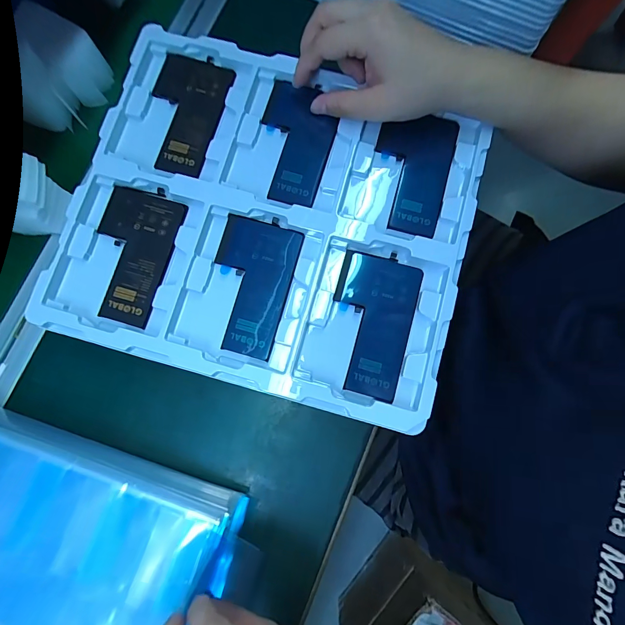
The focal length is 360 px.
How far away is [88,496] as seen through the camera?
26.3cm

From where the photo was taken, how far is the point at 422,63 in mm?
264

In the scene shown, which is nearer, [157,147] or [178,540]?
[178,540]

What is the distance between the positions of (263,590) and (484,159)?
1.291 ft

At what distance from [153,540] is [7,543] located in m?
0.106

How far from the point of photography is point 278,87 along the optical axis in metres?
0.331

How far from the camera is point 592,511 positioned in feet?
0.546

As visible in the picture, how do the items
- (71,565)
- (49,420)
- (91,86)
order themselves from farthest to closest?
1. (91,86)
2. (49,420)
3. (71,565)

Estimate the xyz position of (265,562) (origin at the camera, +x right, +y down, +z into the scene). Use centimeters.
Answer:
(-3.8, 20.0, 29.0)

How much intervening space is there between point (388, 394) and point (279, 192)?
0.188 m

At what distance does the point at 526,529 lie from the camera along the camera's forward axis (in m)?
0.200

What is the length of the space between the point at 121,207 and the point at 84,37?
0.174 m

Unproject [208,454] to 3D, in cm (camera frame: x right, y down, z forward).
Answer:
(-8.8, 11.9, 30.6)

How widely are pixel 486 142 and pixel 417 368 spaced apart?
0.200 metres

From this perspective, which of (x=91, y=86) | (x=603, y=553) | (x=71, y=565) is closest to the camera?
(x=603, y=553)

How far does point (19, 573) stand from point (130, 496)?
8.8 centimetres

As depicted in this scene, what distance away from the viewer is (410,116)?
0.949ft

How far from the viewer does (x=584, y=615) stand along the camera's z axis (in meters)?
0.161

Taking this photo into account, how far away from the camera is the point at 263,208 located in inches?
11.78

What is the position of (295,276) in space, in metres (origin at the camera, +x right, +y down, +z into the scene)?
(-0.013, -0.029, 0.295)

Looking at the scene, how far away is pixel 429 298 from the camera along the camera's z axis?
29.0cm

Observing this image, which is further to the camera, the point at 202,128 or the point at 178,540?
the point at 202,128

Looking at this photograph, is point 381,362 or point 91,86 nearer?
point 381,362
